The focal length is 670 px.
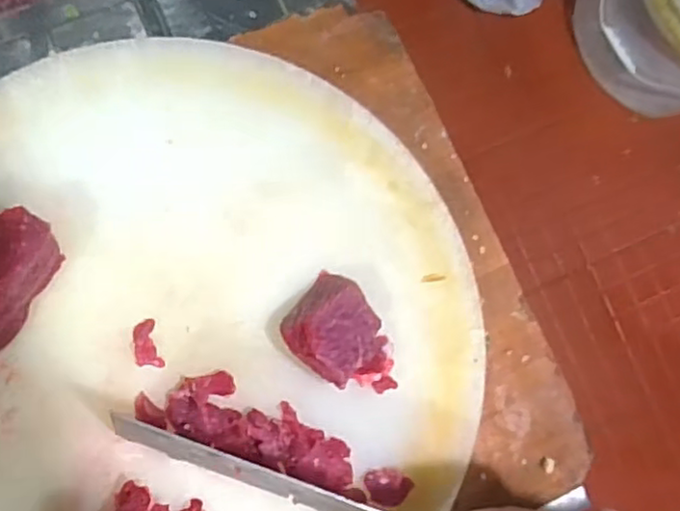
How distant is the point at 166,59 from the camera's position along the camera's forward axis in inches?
17.93

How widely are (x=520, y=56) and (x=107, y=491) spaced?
1.356 meters

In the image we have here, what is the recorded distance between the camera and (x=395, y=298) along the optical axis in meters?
0.459

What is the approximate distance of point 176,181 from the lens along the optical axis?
444 millimetres

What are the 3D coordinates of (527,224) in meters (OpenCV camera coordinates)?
(0.383, -0.062, 1.470)

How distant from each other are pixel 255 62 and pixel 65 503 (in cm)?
32.1

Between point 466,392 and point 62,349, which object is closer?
point 62,349

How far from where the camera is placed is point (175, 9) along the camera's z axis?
1.792 feet

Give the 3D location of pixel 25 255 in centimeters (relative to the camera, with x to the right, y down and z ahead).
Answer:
(-18.2, -0.1, 36.5)

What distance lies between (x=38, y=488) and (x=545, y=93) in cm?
138.1

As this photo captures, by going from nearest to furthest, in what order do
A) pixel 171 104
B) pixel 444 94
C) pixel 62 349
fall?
pixel 62 349 → pixel 171 104 → pixel 444 94

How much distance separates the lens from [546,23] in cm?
155.4

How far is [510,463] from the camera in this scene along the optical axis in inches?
20.06

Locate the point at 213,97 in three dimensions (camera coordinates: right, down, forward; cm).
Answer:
(-8.8, -10.7, 45.6)

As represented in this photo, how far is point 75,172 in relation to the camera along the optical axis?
0.432m

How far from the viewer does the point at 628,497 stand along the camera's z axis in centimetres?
150.6

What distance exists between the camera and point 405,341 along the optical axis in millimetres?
453

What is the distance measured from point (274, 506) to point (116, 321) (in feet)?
0.518

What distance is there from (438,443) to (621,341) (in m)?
1.225

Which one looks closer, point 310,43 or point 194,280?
point 194,280

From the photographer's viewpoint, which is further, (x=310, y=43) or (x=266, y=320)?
(x=310, y=43)

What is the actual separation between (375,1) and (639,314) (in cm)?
88.3

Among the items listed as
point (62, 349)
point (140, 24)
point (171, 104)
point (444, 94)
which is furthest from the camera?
point (444, 94)
